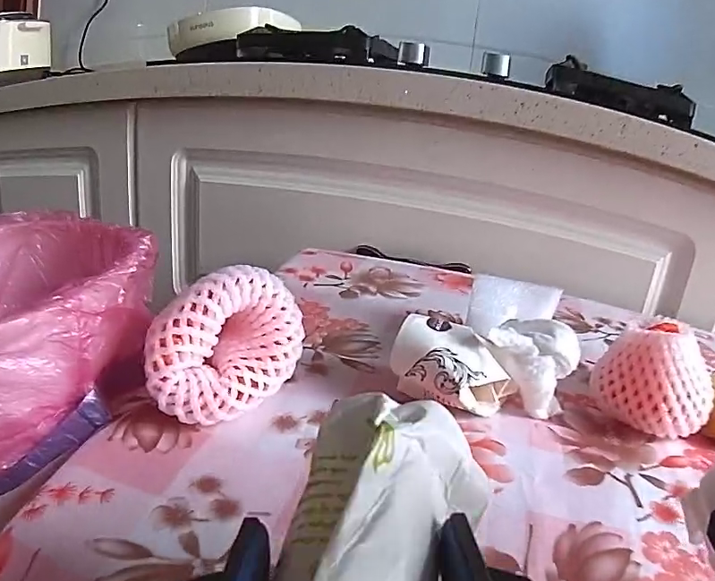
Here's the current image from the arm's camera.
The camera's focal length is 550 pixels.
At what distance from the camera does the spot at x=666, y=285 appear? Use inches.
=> Around 21.7 in
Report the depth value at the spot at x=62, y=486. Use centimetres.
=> Around 23.5 cm
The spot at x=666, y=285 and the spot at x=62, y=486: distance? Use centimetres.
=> Around 59.6 cm
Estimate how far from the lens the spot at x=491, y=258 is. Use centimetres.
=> Around 59.9 cm
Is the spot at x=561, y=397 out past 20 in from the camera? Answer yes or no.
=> No
